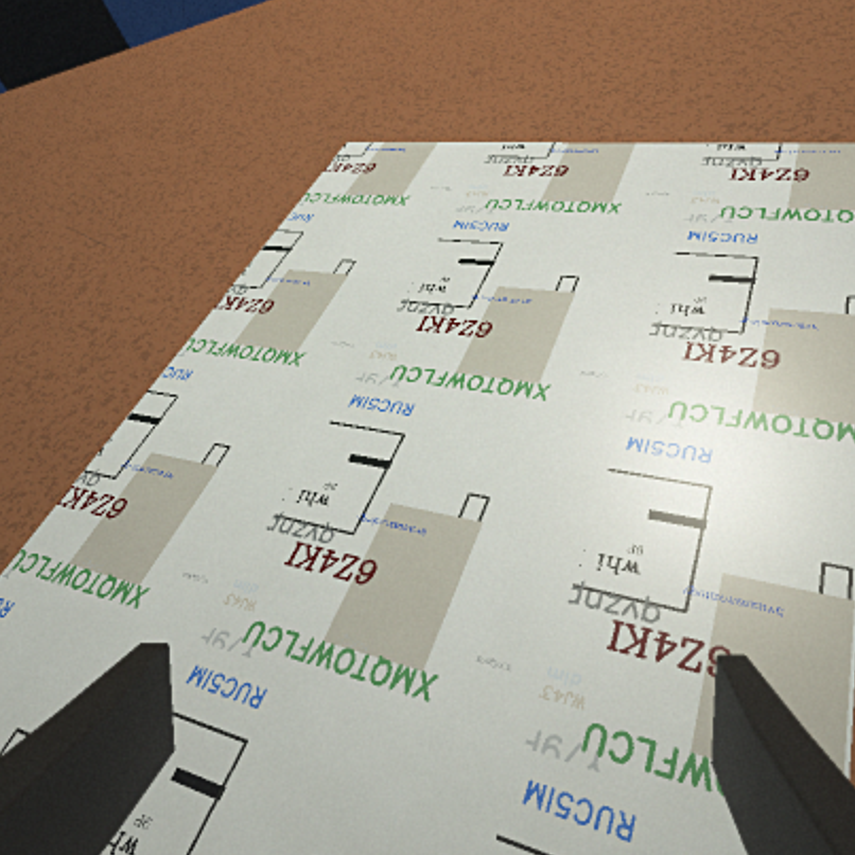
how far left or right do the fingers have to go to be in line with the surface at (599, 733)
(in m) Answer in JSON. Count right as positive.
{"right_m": 0.027}

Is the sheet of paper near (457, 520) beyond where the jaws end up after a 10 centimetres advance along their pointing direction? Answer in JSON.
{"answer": false}

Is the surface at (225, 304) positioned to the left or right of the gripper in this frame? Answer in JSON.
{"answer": "left"}

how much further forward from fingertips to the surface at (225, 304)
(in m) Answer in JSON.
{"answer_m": 0.166}

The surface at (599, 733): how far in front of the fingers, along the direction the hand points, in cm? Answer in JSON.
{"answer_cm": 3.6}

